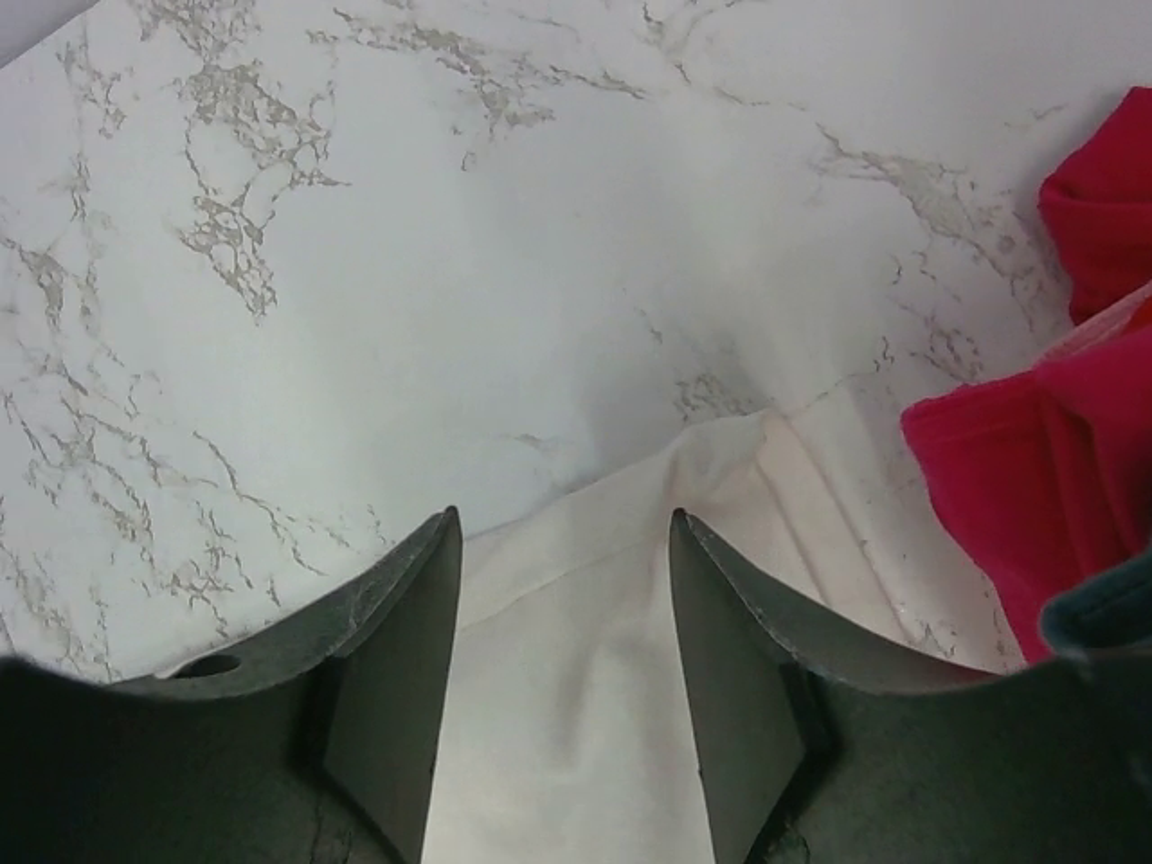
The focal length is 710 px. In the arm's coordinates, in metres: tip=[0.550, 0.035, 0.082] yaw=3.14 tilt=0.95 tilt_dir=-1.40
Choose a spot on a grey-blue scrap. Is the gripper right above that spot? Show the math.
Grey-blue scrap: pixel (1109, 623)
Where the gripper would land: (615, 516)
Offset right in the image ≈ 0.096 m
Offset up in the image ≈ -0.014 m
Image right, in the arm's axes = (cos(yaw), sin(yaw)) = (cos(3.14), sin(3.14)) = (-1.000, 0.002)
Image up, in the arm's axes = (-sin(yaw), cos(yaw)) = (-0.002, -1.000)
Move = offset right × image right + offset up × image up = 0.096 × (-1.000, 0.002) + (-0.014) × (-0.002, -1.000) = (-0.096, 0.014) m
New position = tip + move = (0.550, 0.035) + (-0.096, 0.014) = (0.454, 0.049) m
Length of the move = √((-0.096)² + 0.014²) = 0.097 m
Lined up (within 0.02 m)? 0.097 ≥ 0.02, so no
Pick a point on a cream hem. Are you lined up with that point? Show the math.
Cream hem: pixel (594, 612)
Where the gripper would land: (615, 516)
Offset right in the image ≈ -0.008 m
Offset up in the image ≈ -0.029 m
Image right, in the arm's axes = (cos(yaw), sin(yaw)) = (cos(3.14), sin(3.14)) = (-1.000, 0.002)
Image up, in the arm's axes = (-sin(yaw), cos(yaw)) = (-0.002, -1.000)
Move = offset right × image right + offset up × image up = -0.008 × (-1.000, 0.002) + (-0.029) × (-0.002, -1.000) = (0.008, 0.029) m
New position = tip + move = (0.550, 0.035) + (0.008, 0.029) = (0.558, 0.064) m
Length of the move = √(0.008² + 0.029²) = 0.030 m
Lined up (within 0.02 m)? 0.030 ≥ 0.02, so no
